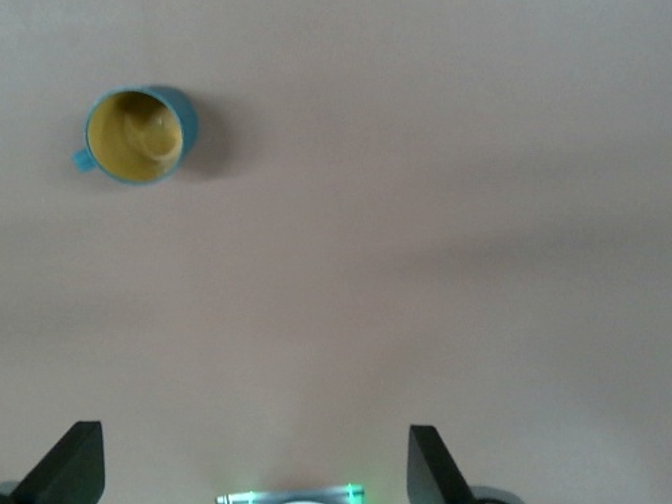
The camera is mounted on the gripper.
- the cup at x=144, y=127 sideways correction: Left 5.4 inches.
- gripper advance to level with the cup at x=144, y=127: 14.8 inches.
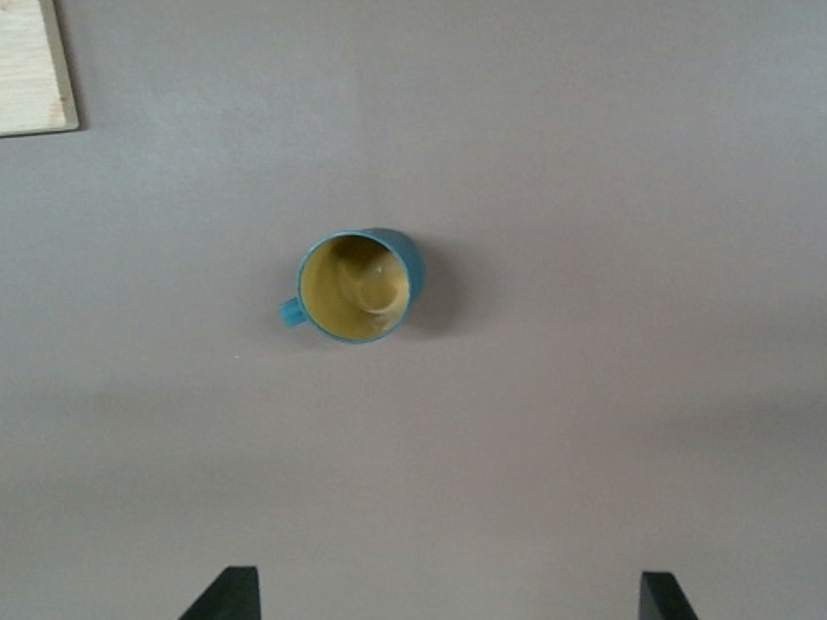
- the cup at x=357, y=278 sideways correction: Left 4.2 inches.
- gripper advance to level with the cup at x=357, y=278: 16.0 inches.
